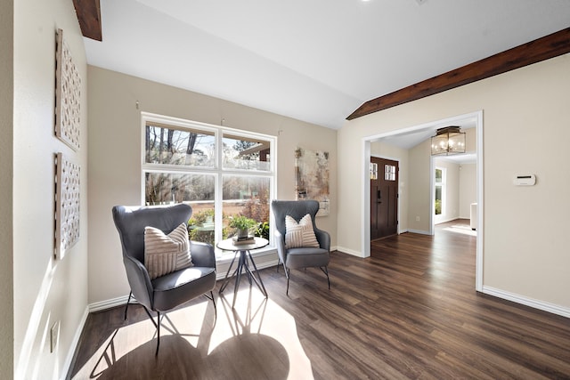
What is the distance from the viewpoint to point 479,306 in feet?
7.47

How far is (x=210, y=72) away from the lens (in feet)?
8.16

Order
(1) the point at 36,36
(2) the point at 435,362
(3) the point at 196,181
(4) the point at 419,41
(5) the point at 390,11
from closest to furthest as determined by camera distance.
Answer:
(1) the point at 36,36 → (2) the point at 435,362 → (5) the point at 390,11 → (4) the point at 419,41 → (3) the point at 196,181

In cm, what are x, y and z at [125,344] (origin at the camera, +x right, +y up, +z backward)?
(-126, -123, -171)

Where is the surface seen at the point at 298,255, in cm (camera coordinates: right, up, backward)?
(17, -79, -260)

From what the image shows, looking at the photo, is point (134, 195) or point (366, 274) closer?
point (134, 195)

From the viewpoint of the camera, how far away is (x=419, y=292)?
8.42ft

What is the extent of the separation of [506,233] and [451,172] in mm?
7020

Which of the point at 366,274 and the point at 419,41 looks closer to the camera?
the point at 419,41

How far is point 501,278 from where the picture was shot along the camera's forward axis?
8.11 feet

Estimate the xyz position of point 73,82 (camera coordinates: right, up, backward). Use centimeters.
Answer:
(-156, 79, -159)

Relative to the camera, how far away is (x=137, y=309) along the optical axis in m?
2.21

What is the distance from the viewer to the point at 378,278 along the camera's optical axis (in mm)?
2951

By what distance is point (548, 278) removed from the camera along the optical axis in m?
2.21

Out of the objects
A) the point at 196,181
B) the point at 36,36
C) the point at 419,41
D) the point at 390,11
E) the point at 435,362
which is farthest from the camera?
the point at 196,181

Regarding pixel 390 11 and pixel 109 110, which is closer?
pixel 390 11

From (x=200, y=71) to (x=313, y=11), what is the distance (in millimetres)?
1361

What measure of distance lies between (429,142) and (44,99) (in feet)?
23.2

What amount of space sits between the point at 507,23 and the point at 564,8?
343 millimetres

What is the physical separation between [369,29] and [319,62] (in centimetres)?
64

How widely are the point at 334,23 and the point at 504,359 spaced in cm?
298

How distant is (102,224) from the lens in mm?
2166

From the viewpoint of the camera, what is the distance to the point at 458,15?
6.05 ft
